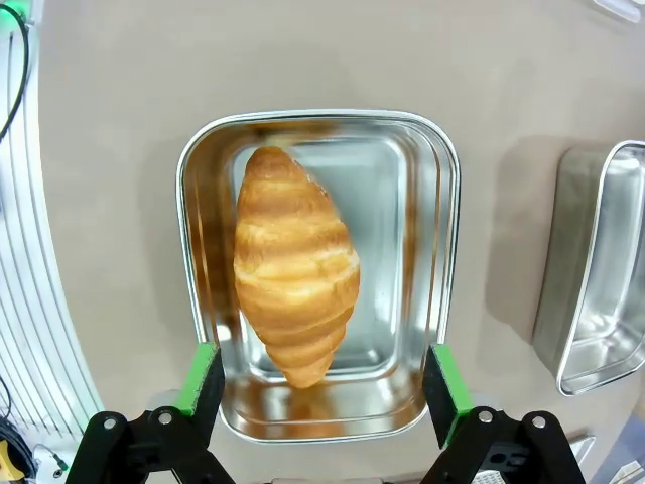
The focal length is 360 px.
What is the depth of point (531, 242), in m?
0.230
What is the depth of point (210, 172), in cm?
18.4
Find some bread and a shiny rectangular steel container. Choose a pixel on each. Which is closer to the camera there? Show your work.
Bread: pixel (296, 271), depth ≈ 17.1 cm
Shiny rectangular steel container: pixel (386, 165), depth ≈ 20.3 cm
Depths: 17.1 < 20.3
Answer: bread
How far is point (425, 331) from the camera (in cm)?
20.0
